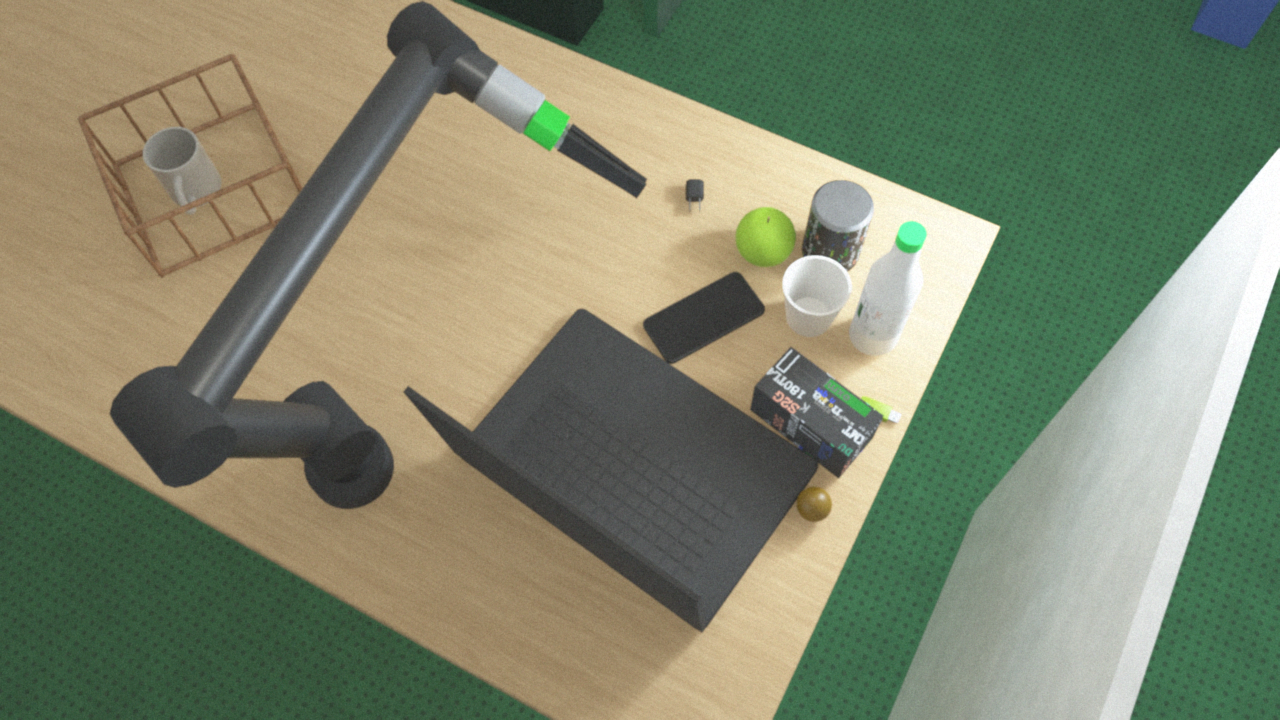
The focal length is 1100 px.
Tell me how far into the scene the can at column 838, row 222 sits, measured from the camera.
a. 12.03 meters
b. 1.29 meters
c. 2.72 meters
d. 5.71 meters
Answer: b
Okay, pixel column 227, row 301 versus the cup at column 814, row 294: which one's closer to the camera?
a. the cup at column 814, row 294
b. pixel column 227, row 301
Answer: b
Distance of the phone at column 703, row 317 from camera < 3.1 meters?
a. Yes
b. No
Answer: a
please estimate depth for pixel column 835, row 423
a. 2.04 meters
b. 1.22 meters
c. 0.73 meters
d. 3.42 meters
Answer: b
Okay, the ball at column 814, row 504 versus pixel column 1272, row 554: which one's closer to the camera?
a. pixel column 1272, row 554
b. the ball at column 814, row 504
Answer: b
